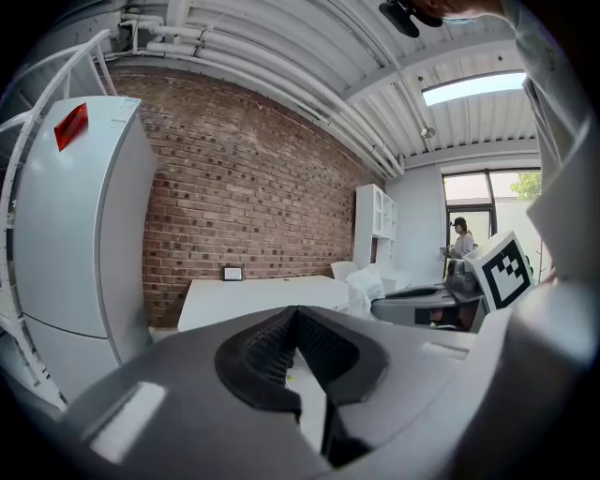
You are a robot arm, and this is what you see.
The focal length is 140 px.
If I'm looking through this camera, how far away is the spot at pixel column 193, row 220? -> Approximately 33.8 in.
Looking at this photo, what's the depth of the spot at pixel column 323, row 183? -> Approximately 63.4 in.
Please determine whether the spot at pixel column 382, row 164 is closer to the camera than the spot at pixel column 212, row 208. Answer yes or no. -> No.
